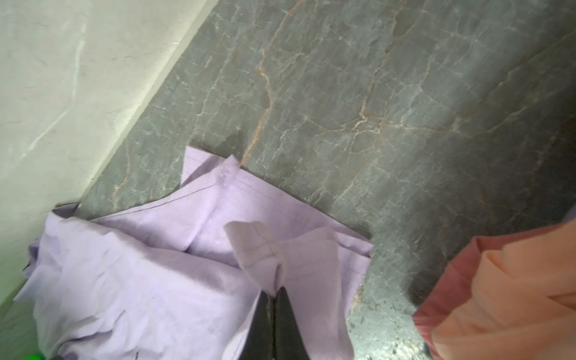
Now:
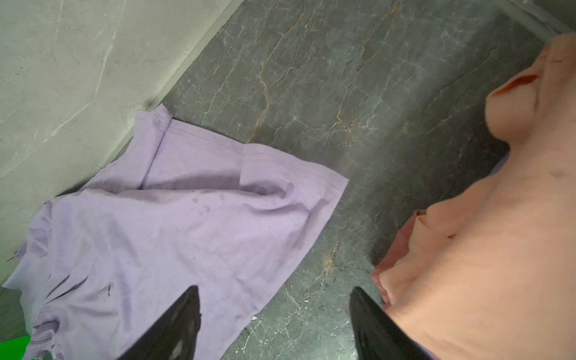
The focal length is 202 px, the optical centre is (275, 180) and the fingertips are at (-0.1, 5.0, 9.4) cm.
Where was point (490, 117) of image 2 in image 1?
out of view
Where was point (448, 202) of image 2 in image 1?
[541, 240]
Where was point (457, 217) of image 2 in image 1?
[563, 266]
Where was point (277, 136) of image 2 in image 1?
[284, 141]
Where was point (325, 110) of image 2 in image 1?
[344, 106]
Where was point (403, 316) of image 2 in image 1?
out of view
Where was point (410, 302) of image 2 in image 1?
out of view
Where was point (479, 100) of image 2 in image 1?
[570, 83]
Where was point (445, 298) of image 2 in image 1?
out of view
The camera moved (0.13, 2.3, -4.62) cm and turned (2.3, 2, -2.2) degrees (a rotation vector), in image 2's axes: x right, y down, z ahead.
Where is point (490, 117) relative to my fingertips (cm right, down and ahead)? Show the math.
In image 1: out of view, so can't triangulate
Estimated depth ~ 15.5 cm
Right of the camera ~ 16.6 cm
Down from the camera ~ -4.6 cm
From the fingertips = (right, down, depth) - fingertips = (16.6, -4.6, 15.5) - (-0.1, 5.0, 9.4) = (16.7, -9.6, 6.1) cm
Between the fingers? no
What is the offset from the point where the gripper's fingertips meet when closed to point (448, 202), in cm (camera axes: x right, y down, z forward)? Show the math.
In image 1: (541, 240)
Lens distortion: small
With the camera's turn undone = (541, 240) rotated by (-2.3, -2, 2.2) degrees = (523, 256)
Parallax in x = 523 - 448 = 75 px
Pixels from centre = 523 - 275 = 248 px
Depth = (focal length * move right - pixels from centre * move ahead) / parallax = (202 * 0.13 - 248 * (-4.62)) / 75 = (26.26 - (-1145.76)) / 75 = 1172.02 / 75 = 15.6 cm
Right of the camera = (x - centre x) * depth / focal length = (448 - 275) * 15.6 / 202 = 13.4 cm
Down from the camera = (y - centre y) * depth / focal length = (202 - 180) * 15.6 / 202 = 1.7 cm
From the fingertips = (right, down, depth) - fingertips = (13.4, 1.7, 15.6) - (-0.1, 5.0, 9.4) = (13.5, -3.3, 6.2) cm
Between the fingers? no
